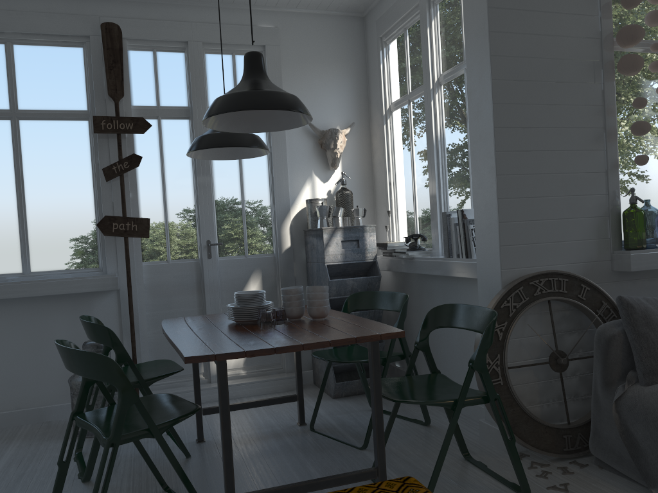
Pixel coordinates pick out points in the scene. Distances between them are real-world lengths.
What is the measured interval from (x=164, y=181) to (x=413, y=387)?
3192mm

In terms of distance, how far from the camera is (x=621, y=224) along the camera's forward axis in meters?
3.95

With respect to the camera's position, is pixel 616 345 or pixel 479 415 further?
pixel 479 415

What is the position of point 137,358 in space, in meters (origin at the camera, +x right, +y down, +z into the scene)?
(-1.72, 0.91, 5.12)

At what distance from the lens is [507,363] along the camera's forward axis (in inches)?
135

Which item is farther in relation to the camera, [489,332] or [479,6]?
[479,6]

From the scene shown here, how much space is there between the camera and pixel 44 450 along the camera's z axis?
13.6 ft

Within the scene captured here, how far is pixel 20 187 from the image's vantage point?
4.86 m

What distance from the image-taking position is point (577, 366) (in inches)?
148

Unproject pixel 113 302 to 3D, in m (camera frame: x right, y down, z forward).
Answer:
(-1.92, 0.41, 5.06)

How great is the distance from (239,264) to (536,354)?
288 cm

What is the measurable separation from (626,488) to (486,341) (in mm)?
1141

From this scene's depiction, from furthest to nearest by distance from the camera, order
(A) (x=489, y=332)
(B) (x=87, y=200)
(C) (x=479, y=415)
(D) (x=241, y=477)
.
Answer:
(B) (x=87, y=200)
(C) (x=479, y=415)
(D) (x=241, y=477)
(A) (x=489, y=332)

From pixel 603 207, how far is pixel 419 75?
1.96 metres

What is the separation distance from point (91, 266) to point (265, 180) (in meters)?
1.77

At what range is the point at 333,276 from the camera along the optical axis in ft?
17.2

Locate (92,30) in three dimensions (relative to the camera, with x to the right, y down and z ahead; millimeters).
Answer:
(-2066, -1977, 4970)

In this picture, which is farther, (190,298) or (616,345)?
(190,298)

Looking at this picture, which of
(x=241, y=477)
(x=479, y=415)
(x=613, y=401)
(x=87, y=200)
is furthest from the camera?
(x=87, y=200)

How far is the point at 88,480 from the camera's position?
11.6 feet

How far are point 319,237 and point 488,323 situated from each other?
2309 millimetres

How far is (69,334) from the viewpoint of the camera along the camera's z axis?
16.3ft

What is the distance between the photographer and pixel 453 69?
4.37m
